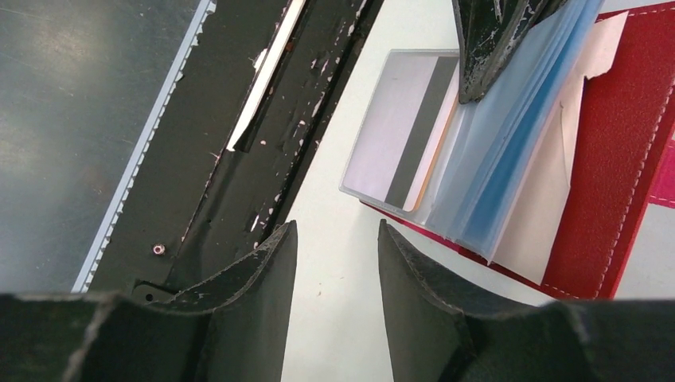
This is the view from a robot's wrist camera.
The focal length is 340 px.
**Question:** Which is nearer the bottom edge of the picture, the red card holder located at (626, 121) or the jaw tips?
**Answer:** The jaw tips.

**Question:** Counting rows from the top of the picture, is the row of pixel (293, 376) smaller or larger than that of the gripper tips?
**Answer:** Larger.

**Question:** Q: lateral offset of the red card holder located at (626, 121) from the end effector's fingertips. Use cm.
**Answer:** Right 9.6 centimeters.

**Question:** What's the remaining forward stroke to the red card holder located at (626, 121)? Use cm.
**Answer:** 0.7 centimeters.

